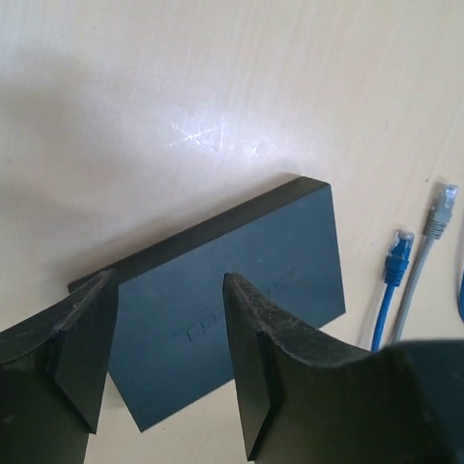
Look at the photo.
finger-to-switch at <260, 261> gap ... 8.7cm.
